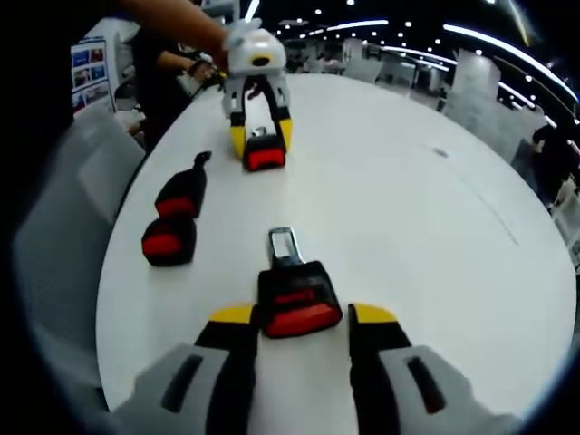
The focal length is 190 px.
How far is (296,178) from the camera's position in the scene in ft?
0.74

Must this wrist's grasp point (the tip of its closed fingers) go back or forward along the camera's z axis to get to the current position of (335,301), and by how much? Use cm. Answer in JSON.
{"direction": "back", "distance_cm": 2.3}

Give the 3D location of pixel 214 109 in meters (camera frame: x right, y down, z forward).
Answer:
(-0.270, -0.373, 0.505)

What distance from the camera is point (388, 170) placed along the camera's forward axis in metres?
0.24

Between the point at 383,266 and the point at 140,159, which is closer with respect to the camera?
the point at 383,266

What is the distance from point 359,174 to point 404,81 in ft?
18.73

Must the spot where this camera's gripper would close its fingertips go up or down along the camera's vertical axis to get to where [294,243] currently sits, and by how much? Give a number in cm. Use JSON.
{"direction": "up", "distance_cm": 4.5}

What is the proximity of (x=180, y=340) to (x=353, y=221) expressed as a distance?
0.602 feet

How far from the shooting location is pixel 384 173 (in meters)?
0.24

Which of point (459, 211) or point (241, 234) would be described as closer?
point (241, 234)

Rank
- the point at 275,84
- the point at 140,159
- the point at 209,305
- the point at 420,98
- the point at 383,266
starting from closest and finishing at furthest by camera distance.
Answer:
the point at 209,305, the point at 383,266, the point at 275,84, the point at 140,159, the point at 420,98

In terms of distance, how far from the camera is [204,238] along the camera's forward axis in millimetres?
166

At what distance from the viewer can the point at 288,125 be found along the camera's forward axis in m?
0.24

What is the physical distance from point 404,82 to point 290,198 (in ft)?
19.00

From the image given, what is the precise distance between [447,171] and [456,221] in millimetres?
140

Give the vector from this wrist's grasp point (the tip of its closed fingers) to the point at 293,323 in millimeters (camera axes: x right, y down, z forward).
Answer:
(-6, -7, -31)

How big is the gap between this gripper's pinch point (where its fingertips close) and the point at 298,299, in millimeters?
29

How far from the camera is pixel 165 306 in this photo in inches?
4.68

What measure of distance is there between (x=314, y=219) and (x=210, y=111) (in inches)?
22.04

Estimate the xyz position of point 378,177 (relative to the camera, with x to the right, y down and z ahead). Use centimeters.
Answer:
(10.7, -6.0, 23.0)

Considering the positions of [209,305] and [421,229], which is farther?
[421,229]

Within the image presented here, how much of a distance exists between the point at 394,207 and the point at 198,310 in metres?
0.21

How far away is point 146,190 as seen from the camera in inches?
8.78

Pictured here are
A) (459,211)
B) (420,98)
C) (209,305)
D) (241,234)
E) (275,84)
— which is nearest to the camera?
(209,305)

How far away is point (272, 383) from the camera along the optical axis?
3.51 inches

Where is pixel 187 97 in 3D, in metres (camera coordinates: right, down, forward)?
(-0.593, -0.680, 0.743)

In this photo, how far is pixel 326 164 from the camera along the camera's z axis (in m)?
0.25
